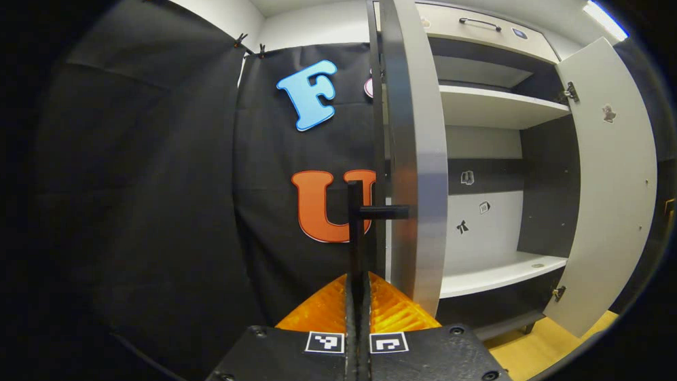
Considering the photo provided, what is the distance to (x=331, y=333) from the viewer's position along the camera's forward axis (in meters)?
0.07

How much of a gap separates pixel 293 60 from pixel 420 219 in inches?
39.64

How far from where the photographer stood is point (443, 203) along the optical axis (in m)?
0.11

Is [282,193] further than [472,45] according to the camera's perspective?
Yes

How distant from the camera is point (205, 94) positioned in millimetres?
584

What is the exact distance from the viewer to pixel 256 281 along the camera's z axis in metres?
0.82

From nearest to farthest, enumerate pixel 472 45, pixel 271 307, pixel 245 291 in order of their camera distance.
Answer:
pixel 472 45 → pixel 245 291 → pixel 271 307

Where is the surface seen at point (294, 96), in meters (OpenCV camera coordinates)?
(-0.195, -0.438, 0.809)

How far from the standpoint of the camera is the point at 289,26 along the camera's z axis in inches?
41.02

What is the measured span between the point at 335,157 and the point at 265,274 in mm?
633

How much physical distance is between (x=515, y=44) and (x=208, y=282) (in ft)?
3.67

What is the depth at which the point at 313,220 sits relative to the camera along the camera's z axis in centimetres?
81.4

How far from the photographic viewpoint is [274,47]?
0.97 metres

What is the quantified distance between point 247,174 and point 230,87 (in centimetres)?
40.5

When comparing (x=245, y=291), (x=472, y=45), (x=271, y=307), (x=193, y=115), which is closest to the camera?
(x=472, y=45)

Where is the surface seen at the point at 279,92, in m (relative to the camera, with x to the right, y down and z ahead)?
(-0.266, -0.472, 0.813)

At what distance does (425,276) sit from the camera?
0.368 ft

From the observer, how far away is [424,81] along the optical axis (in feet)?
0.36

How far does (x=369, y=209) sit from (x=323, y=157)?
0.71 metres

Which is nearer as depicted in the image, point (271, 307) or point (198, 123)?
point (198, 123)

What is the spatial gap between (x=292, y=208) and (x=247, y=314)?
55.6cm

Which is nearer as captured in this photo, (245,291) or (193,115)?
(193,115)

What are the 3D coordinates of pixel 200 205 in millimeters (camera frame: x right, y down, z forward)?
(-456, 61, 604)
